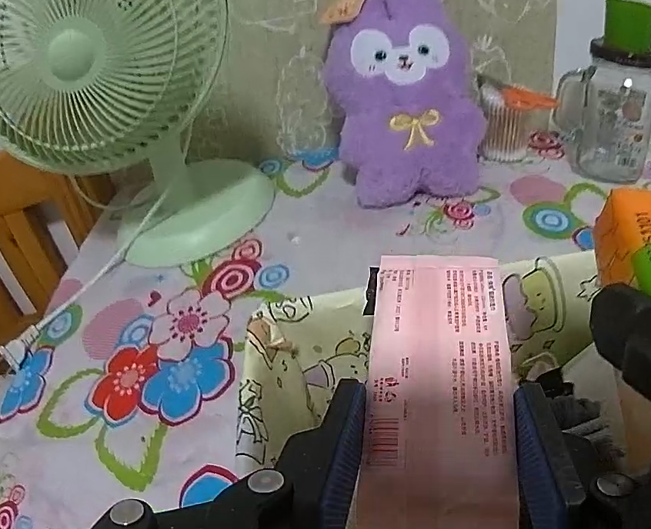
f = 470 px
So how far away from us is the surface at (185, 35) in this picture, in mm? 287mm
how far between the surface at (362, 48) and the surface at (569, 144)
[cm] 24.5cm
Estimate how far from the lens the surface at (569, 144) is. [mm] 448mm
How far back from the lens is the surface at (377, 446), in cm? 10.9cm
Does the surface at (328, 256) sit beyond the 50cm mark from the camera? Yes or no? No
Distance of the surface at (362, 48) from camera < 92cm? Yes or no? Yes
